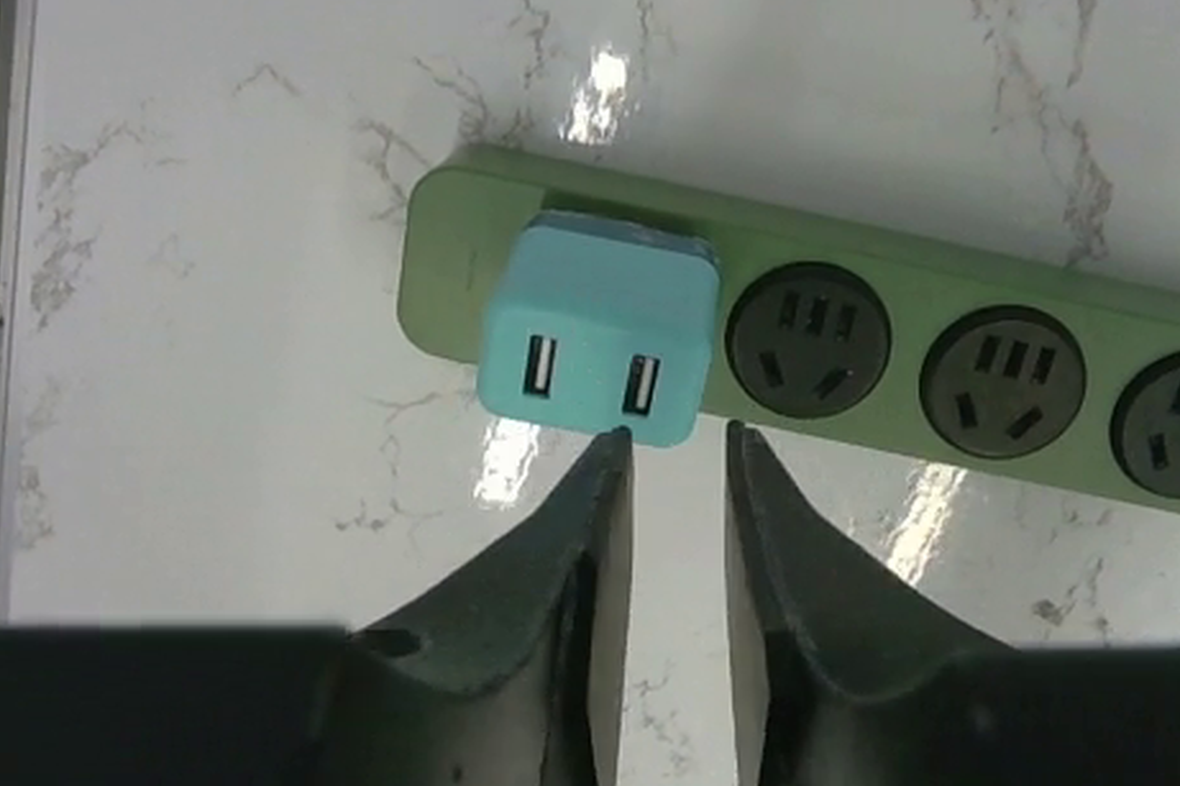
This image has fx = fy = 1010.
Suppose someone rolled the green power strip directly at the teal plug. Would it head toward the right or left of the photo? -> left
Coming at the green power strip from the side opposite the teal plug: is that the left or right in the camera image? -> right
